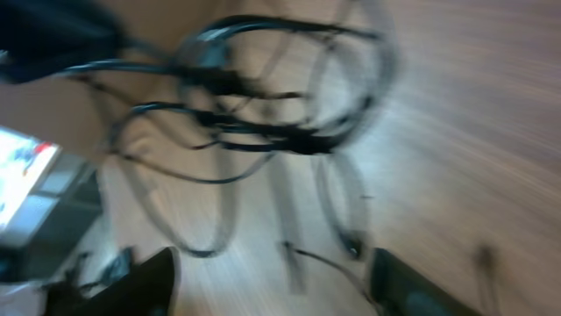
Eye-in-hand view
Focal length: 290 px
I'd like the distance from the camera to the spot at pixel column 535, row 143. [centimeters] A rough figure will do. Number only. 25
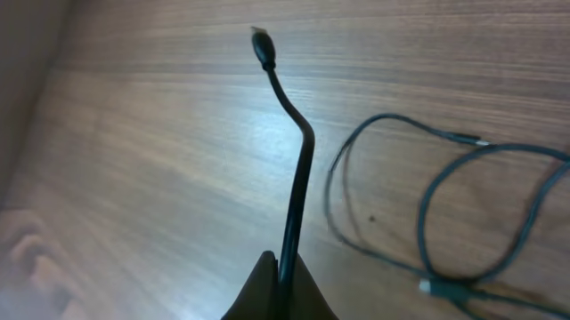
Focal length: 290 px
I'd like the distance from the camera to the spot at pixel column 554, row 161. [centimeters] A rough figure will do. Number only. 20
